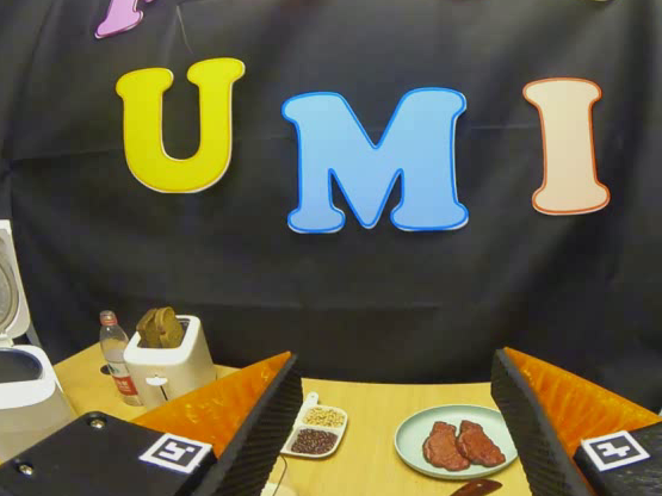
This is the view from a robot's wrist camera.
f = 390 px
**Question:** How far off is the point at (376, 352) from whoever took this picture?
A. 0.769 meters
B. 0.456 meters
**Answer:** A

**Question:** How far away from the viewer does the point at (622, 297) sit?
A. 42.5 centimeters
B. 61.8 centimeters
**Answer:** B

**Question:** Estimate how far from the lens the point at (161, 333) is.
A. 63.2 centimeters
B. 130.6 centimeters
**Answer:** A

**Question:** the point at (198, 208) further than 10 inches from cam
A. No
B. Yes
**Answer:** B

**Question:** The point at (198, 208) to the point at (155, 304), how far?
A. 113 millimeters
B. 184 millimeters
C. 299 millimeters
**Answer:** C

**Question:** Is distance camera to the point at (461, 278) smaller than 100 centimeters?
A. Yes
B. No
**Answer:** A

